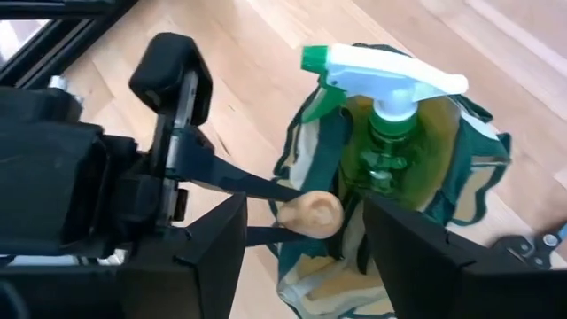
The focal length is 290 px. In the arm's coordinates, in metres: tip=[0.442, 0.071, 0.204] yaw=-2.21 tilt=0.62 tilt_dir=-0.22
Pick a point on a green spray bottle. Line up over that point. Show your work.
Green spray bottle: at (378, 74)
Where the gripper would land: (347, 211)
Error right in the picture ≈ 0.032 m
Error up in the picture ≈ 0.073 m
Picture right, in the arm's axes = (cos(yaw), sin(yaw)) = (cos(-2.21), sin(-2.21)) = (-0.597, -0.803)
Picture up, in the arm's axes = (-sin(yaw), cos(yaw)) = (0.803, -0.597)
Move = error right × picture right + error up × picture up = 0.032 × (-0.597, -0.803) + 0.073 × (0.803, -0.597) = (0.040, -0.069) m
Target = tip + move = (0.442, 0.071) + (0.040, -0.069) = (0.482, 0.002) m
Length of the move = √(0.040² + (-0.069)²) = 0.080 m
Lined up before the move (within 0.02 m)? 0.080 ≥ 0.02, so no
